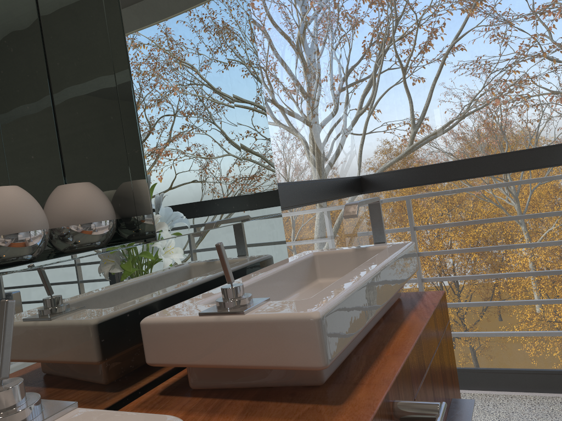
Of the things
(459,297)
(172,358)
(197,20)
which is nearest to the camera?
(172,358)

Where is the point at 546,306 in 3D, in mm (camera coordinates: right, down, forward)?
(16218, 6184, 29744)

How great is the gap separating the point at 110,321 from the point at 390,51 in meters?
4.44

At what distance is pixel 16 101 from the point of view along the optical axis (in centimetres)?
101

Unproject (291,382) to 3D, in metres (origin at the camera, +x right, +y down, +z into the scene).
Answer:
(0.02, 0.30, 0.83)

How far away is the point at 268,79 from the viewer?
10.8m

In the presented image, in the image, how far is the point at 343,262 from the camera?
4.64 ft

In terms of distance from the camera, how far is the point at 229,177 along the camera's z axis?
1.27 m

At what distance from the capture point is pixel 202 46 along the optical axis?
4.05 ft

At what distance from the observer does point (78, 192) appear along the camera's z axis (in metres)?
0.92

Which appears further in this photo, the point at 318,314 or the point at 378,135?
the point at 378,135

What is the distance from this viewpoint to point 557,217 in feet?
103

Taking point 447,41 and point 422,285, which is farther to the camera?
point 422,285

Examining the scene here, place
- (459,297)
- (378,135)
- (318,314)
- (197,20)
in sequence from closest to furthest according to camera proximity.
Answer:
(318,314), (197,20), (378,135), (459,297)

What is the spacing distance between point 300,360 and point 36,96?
800 mm

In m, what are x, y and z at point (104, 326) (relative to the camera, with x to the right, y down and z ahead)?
(-0.31, 0.22, 0.87)

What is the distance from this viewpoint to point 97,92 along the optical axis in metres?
1.03

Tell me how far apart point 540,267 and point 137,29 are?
115ft

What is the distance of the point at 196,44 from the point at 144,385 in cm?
80

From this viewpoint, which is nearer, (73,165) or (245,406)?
(245,406)

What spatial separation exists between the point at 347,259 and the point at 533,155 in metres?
1.19

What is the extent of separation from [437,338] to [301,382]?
1.61ft

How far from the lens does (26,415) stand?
448mm
